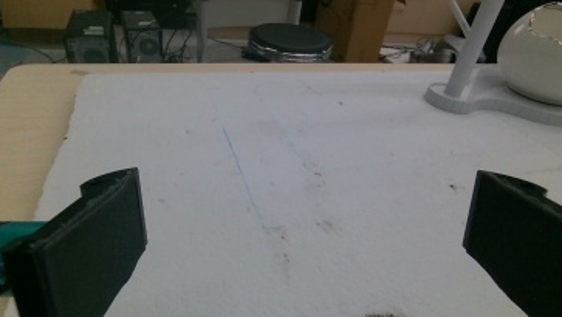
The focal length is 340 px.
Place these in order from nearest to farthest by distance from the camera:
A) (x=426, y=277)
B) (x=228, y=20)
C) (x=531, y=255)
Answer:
(x=531, y=255), (x=426, y=277), (x=228, y=20)

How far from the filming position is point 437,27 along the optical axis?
3.049 meters

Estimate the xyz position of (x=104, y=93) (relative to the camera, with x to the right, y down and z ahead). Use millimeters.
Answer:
(-180, -66, 334)

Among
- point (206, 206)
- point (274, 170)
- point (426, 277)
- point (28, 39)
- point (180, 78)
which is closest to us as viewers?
point (426, 277)

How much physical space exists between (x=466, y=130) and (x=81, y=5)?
219.7 cm

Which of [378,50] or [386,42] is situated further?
[386,42]

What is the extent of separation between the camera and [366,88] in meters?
0.433

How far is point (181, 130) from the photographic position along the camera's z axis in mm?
297

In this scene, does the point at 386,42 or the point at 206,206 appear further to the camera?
the point at 386,42

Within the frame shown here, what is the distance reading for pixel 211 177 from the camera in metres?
0.250

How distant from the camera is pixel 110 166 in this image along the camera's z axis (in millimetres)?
244

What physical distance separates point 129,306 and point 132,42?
152.9 centimetres

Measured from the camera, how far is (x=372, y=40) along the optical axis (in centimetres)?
229.1

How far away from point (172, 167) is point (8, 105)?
0.705 feet

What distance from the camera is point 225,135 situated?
0.300 metres

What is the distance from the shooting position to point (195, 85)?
376mm

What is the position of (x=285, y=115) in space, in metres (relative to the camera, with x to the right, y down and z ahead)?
(0.004, -0.045, 0.347)

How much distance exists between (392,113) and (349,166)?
131mm

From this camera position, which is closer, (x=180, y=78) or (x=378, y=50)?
(x=180, y=78)

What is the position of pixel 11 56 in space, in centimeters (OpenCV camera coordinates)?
(-149.5, -56.7, 180.0)

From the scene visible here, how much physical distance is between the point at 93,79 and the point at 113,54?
3.883 feet

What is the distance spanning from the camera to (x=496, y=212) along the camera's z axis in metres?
0.082

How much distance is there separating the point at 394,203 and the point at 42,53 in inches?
89.40
